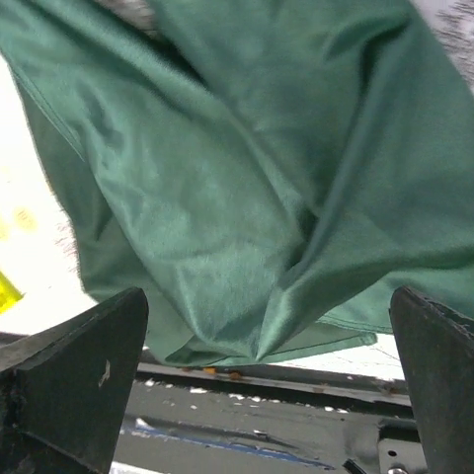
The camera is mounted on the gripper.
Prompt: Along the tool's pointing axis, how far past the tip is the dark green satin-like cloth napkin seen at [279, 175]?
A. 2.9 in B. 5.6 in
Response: A

